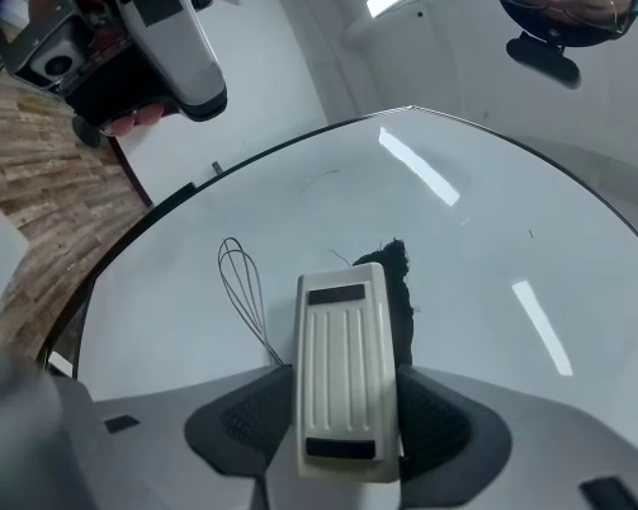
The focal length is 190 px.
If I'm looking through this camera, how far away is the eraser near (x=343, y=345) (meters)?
0.084
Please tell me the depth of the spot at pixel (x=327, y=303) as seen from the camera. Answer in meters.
0.096
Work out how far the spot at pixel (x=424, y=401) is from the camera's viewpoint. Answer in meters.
0.053
